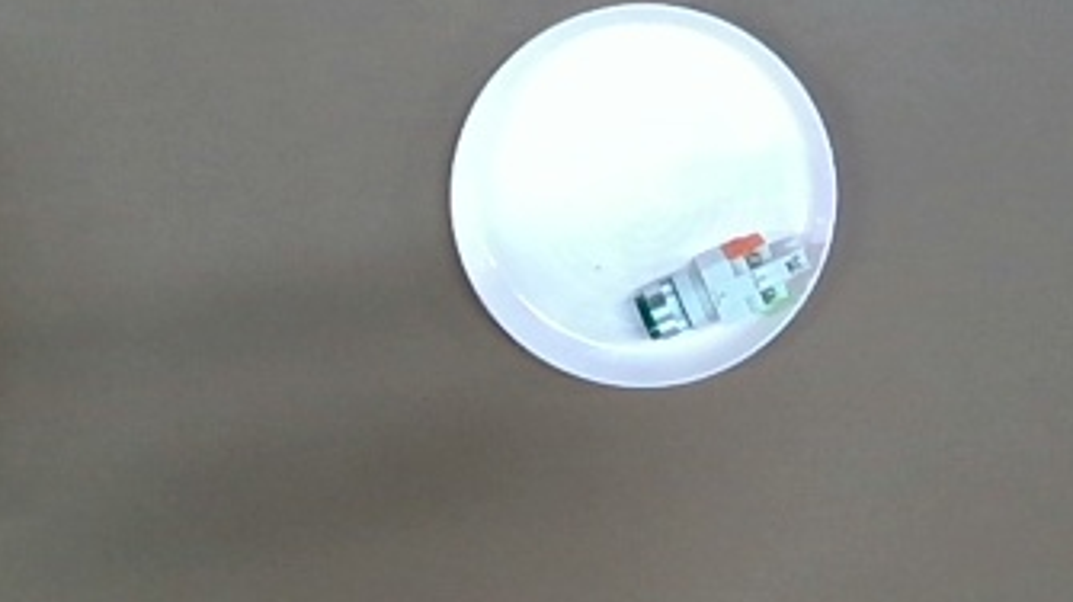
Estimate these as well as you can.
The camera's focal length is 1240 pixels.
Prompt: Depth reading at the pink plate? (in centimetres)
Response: 60.1 cm

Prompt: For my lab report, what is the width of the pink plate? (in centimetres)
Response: 18.6 cm

